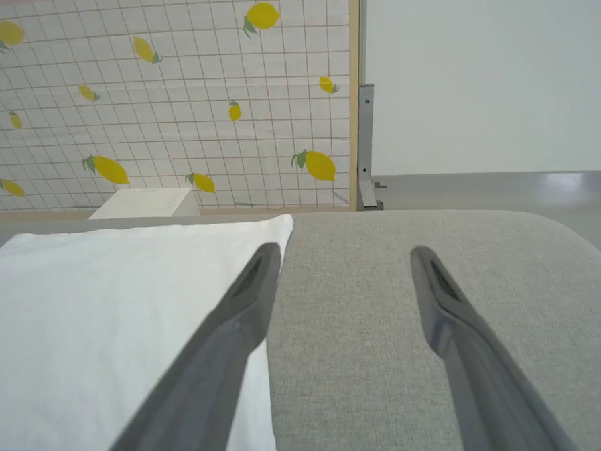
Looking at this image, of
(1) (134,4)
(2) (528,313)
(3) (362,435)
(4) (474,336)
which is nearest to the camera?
(4) (474,336)

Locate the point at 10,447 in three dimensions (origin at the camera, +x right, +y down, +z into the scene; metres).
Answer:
(-0.193, 0.148, 0.228)

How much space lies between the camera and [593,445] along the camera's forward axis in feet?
0.630

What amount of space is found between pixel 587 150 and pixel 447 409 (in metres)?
1.171

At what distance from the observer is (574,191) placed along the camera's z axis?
1.057m

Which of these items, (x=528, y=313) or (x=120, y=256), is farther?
(x=120, y=256)

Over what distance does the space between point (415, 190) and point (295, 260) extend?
922 mm

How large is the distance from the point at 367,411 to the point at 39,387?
0.245 metres

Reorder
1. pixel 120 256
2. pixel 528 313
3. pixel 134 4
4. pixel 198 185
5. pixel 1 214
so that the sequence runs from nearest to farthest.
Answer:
1. pixel 528 313
2. pixel 120 256
3. pixel 134 4
4. pixel 198 185
5. pixel 1 214

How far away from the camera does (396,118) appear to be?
975 millimetres

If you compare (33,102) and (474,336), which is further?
(33,102)

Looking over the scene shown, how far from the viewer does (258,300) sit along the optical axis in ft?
0.283

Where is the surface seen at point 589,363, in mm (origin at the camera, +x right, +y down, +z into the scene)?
(231, 111, 238)

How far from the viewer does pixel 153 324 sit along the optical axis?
30.0 centimetres

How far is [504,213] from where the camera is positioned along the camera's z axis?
16.94 inches

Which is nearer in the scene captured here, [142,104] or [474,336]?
[474,336]

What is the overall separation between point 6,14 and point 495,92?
123.9cm

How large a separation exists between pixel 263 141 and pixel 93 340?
2.240ft

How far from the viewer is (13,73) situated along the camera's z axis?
0.849 m

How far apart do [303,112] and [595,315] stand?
0.716 metres

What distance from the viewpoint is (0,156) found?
1004mm

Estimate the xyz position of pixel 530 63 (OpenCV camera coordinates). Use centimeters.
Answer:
(63.9, -45.0, 84.5)

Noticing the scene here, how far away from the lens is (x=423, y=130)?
0.988 m
